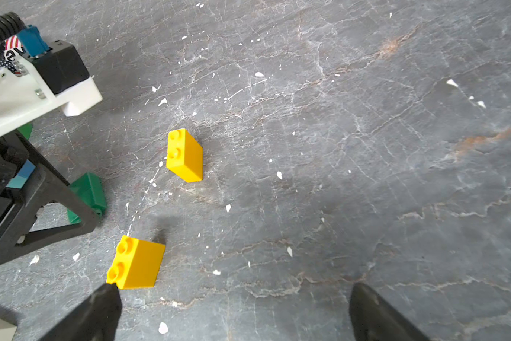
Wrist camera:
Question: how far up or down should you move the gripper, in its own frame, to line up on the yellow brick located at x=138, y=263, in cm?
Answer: Move 6.3 centimetres down.

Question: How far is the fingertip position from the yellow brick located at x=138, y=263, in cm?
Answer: I estimate 12.0 centimetres.

